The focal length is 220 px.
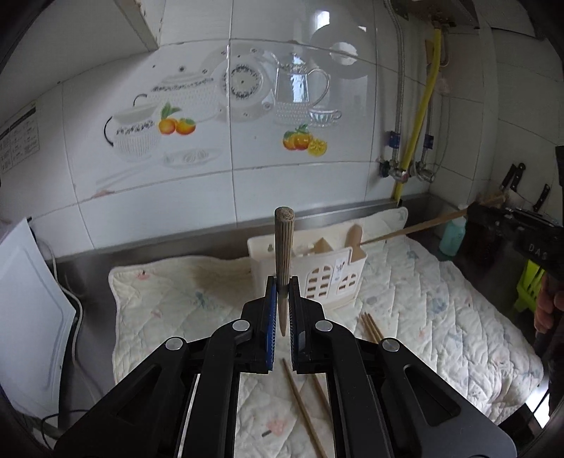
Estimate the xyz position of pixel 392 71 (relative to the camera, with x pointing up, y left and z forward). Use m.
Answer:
(0.390, -0.270, 0.388)

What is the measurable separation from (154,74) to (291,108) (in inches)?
10.24

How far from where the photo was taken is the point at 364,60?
0.356 metres

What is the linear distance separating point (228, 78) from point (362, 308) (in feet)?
1.593

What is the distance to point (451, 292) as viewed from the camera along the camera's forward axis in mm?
380

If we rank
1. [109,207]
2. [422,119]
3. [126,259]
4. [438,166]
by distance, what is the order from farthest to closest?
[438,166] > [422,119] > [126,259] > [109,207]

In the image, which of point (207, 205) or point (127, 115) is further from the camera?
point (207, 205)

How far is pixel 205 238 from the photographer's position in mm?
401

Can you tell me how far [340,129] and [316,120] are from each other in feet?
0.210

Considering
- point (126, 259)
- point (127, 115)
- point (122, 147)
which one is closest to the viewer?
point (127, 115)

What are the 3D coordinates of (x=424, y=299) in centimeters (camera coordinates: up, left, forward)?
(-15.6, -30.2, 37.9)

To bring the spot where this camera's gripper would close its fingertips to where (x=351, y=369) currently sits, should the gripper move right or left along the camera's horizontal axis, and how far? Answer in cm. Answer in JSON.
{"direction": "right", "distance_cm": 2.1}

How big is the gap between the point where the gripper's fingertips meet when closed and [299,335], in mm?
55

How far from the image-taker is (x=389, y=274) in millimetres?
458

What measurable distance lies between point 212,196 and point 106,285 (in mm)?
327

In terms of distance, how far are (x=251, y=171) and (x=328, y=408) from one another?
0.418 m

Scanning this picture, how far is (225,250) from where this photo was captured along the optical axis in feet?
1.395

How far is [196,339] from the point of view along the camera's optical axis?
311 mm

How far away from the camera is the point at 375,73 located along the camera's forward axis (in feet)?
1.248

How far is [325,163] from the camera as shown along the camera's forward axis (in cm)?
45.2

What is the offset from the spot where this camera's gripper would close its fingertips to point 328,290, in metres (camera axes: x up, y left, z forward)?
(-0.070, -0.073, 0.218)

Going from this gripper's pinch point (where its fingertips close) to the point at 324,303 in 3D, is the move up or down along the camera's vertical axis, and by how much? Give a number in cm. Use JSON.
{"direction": "down", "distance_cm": 10.0}

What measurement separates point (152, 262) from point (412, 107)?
0.741 m

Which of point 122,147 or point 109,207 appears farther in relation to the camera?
point 109,207

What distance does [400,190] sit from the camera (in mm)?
558

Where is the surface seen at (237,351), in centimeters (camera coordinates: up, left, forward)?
(-4.5, 1.7, 6.9)
